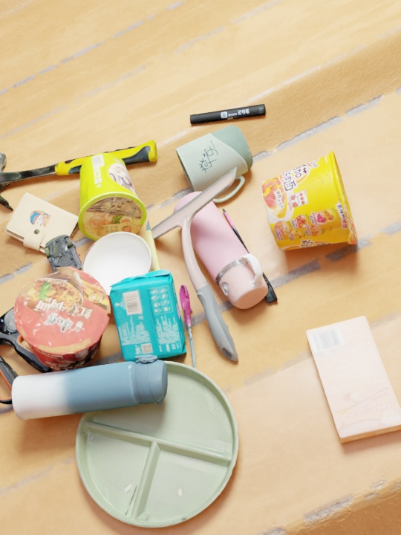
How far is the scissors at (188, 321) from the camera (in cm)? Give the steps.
Opposite edges: (181, 285), (195, 367)
Actual size across the view ≈ 12.2 cm
Size in pixels = √((195 - 181)² + (367 - 285)²) = 83 px
Focal length ≈ 680 px
Depth = focal length × actual size / size in pixels = 680 × 12.2 / 83 = 100.0 cm
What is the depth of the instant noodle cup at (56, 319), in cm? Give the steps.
Opposite edges: (62, 267), (62, 370)
Actual size across the view ≈ 15.3 cm
Size in pixels = 370 - 267 = 103 px
Depth = focal length × actual size / size in pixels = 680 × 15.3 / 103 = 101.0 cm
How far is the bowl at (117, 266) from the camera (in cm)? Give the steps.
Opposite edges: (83, 271), (144, 238)
Actual size across the view ≈ 10.9 cm
Size in pixels = √((144 - 83)² + (271 - 238)²) = 69 px
Depth = focal length × actual size / size in pixels = 680 × 10.9 / 69 = 107.4 cm
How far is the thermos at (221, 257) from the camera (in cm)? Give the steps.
Opposite edges: (182, 197), (259, 302)
Actual size across the view ≈ 19.6 cm
Size in pixels = √((259 - 182)² + (302 - 197)²) = 130 px
Depth = focal length × actual size / size in pixels = 680 × 19.6 / 130 = 102.5 cm
